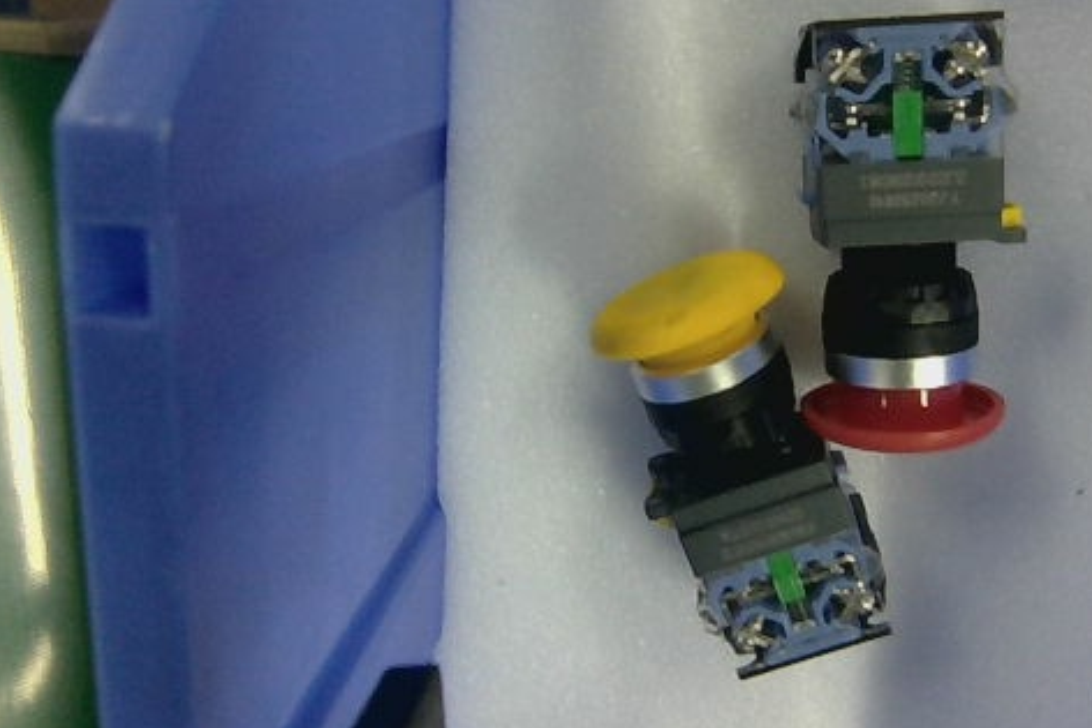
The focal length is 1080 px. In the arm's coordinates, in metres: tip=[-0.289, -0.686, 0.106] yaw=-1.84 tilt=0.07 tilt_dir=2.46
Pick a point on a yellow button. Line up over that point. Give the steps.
Yellow button: pixel (688, 317)
Going straight down, the gripper lands at: (754, 549)
Error right in the image ≈ -0.012 m
Error up in the image ≈ 0.047 m
Image right, in the arm's axes = (cos(yaw), sin(yaw)) = (cos(-1.84), sin(-1.84)) = (-0.266, -0.964)
Image up, in the arm's axes = (-sin(yaw), cos(yaw)) = (0.964, -0.266)
Move = error right × image right + error up × image up = -0.012 × (-0.266, -0.964) + 0.047 × (0.964, -0.266) = (0.049, -0.001) m
Goal = tip + move = (-0.289, -0.686) + (0.049, -0.001) = (-0.240, -0.687) m
Length of the move = √(0.049² + (-0.001)²) = 0.049 m
Lined up before moving (within 0.02 m)? 0.049 ≥ 0.02, so no
